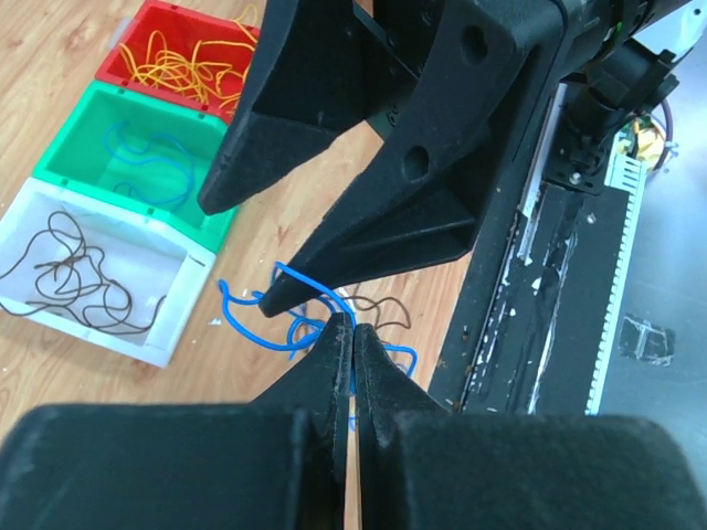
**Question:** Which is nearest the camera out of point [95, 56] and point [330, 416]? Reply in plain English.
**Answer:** Point [330, 416] is closest.

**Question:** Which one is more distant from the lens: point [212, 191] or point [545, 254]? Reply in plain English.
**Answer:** It's point [545, 254].

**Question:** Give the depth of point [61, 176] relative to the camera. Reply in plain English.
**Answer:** I'd estimate 18.6 in.

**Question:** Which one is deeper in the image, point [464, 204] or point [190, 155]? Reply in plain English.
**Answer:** Point [190, 155] is further away.

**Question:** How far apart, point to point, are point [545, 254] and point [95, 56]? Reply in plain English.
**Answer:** Just about 23.3 in.

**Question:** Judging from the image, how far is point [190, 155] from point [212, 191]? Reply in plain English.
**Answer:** About 15.8 in apart.

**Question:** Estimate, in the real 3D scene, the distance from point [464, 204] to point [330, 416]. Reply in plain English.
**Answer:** Straight line: 4.1 in.

